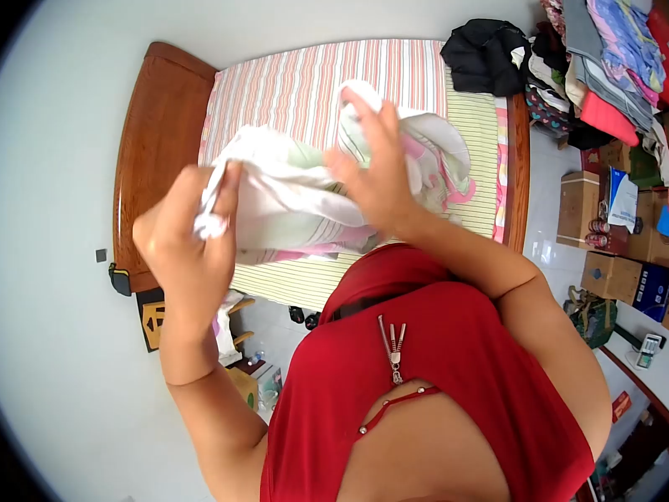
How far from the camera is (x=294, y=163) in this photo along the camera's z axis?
0.876ft

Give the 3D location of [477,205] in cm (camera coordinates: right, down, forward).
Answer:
(74.0, -23.1, 117.7)

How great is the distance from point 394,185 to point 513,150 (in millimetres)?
1203

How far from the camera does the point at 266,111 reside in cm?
149.6

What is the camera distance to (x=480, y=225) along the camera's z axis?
1.18 m

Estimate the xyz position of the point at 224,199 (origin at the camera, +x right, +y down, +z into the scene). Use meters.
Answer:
(-0.069, -0.031, 0.147)

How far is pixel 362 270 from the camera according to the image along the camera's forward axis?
0.44 metres

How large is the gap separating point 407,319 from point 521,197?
1130mm

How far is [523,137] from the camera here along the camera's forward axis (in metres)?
0.92

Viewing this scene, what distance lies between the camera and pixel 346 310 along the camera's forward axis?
0.37 metres

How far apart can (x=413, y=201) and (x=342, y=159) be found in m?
0.09

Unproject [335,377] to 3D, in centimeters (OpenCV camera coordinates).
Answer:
(-0.1, 13.5, 25.0)

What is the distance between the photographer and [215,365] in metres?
0.31

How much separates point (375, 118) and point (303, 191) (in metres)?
0.10

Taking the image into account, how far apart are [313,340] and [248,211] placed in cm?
19.7

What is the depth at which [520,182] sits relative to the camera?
0.97m

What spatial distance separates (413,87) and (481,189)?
2.233ft

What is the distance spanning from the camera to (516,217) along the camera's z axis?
3.273 feet
